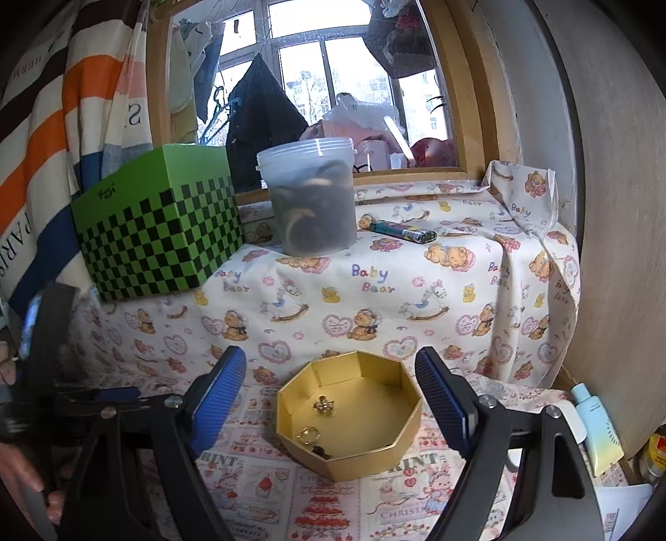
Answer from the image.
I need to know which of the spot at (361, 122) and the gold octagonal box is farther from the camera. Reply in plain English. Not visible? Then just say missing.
The spot at (361, 122) is further away.

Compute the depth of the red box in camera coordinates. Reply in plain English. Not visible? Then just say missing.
missing

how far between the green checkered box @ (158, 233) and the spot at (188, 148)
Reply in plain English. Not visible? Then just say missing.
About 85 mm, straight-line.

